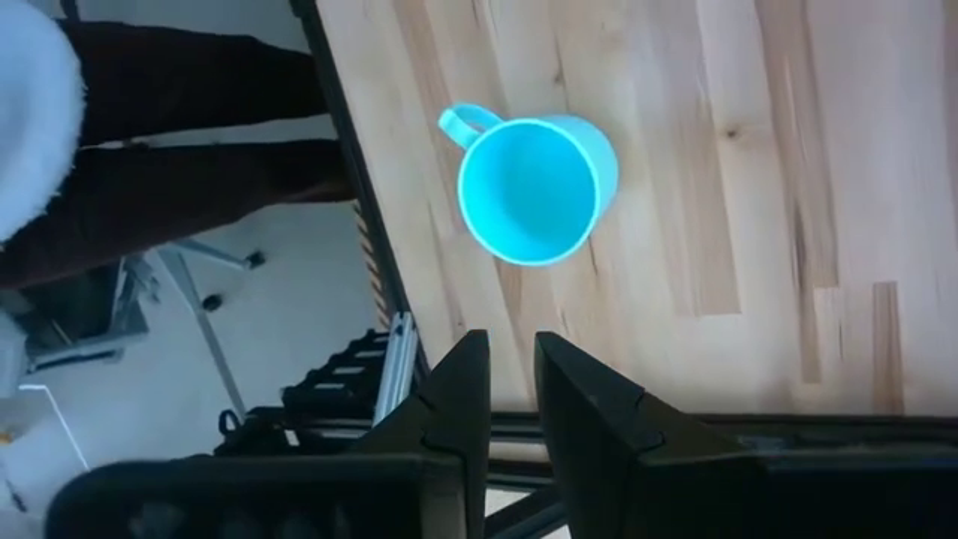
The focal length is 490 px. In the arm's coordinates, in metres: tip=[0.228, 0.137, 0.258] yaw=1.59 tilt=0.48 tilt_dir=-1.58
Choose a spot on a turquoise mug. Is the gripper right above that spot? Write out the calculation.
Turquoise mug: at (541, 165)
Going straight down, the gripper lands at: (672, 179)
Gap right in the picture ≈ -0.090 m
Gap up in the picture ≈ 0.005 m
Picture right, in the arm's axes = (cos(yaw), sin(yaw)) = (cos(1.59), sin(1.59)) = (-0.019, 1.000)
Picture up, in the arm's axes = (-sin(yaw), cos(yaw)) = (-1.000, -0.019)
Move = gap right · picture right + gap up · picture up = -0.090 · (-0.019, 1.000) + 0.005 · (-1.000, -0.019) = (-0.003, -0.090) m
Goal = tip + move = (0.228, 0.137) + (-0.003, -0.090) = (0.225, 0.047) m
Length of the move = √((-0.003)² + (-0.090)²) = 0.090 m
Lined up (within 0.02 m)? 0.090 ≥ 0.02, so no
